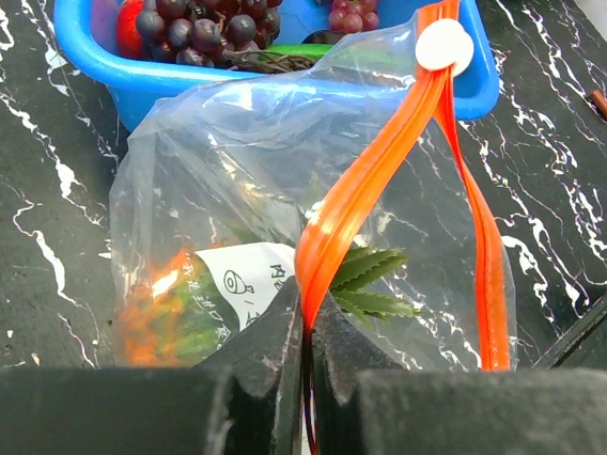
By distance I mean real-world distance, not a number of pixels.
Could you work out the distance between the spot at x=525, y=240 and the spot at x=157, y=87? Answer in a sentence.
I'd say 39.0 cm.
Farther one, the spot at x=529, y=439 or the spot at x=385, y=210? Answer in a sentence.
The more distant is the spot at x=385, y=210.
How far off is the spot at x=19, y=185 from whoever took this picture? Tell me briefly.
Estimated at 34.4 cm.
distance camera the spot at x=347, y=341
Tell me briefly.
Maybe 9.4 cm.
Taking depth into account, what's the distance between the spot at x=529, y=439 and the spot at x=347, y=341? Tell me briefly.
About 6.4 cm apart.
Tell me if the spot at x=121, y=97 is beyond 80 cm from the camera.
No
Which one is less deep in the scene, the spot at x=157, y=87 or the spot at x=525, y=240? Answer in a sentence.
That's the spot at x=157, y=87.
